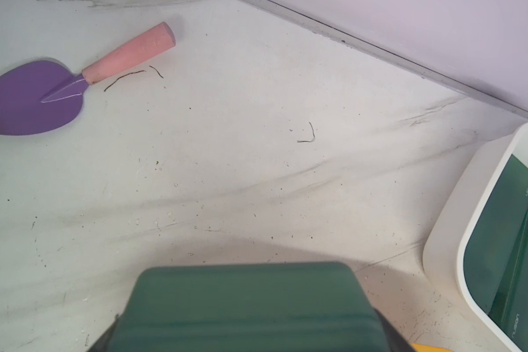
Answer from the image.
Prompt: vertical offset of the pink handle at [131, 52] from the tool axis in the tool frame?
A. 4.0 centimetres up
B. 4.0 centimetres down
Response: A. 4.0 centimetres up

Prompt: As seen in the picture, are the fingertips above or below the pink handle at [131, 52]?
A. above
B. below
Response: B. below

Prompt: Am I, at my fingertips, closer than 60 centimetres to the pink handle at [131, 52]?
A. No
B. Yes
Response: B. Yes

